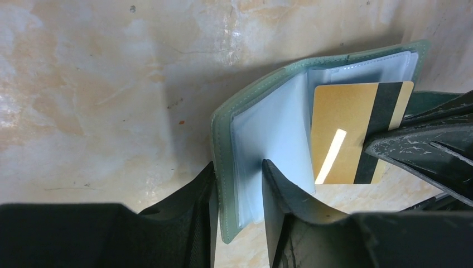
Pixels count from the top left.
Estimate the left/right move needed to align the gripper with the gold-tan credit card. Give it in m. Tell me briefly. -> It's 0.069 metres right.
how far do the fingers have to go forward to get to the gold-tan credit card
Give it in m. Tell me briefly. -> The gold-tan credit card is 0.021 metres ahead.
